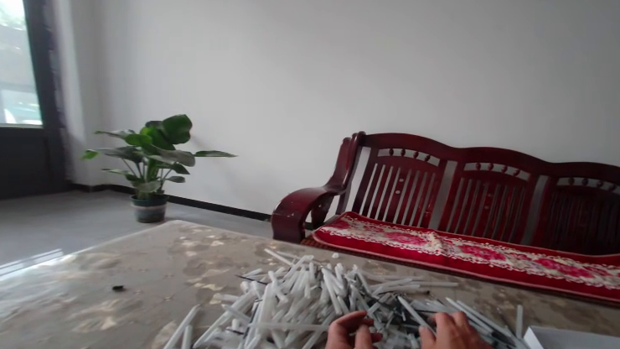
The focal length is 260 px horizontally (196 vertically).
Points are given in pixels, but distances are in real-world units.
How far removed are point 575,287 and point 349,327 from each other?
983 mm

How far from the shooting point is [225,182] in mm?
1935

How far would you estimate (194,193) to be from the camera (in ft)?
6.461

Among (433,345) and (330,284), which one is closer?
(433,345)

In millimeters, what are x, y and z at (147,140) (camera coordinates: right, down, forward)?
(-822, -235, 1781)

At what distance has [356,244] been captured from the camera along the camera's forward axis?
0.990m

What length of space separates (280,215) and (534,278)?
99.4 cm

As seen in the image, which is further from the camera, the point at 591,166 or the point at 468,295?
the point at 591,166

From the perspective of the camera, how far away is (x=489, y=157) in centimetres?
126.0

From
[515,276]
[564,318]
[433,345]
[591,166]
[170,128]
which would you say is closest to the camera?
[433,345]

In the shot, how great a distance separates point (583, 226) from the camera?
41.02 inches

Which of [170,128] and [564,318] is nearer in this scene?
[564,318]

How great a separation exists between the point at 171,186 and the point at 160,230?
1161mm

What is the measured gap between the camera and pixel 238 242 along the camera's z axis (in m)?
0.769

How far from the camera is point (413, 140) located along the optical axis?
55.36 inches

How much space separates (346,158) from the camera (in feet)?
4.915

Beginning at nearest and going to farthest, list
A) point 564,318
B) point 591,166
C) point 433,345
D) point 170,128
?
point 433,345, point 564,318, point 591,166, point 170,128

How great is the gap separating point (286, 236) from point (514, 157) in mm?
1262

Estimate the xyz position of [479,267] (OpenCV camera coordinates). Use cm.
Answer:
(62.1, 46.4, 82.3)

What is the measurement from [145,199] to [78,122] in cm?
99.8

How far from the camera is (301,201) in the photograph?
1094 millimetres

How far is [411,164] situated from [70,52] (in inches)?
89.92

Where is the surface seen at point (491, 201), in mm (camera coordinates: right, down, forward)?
(975, 194, 1220)
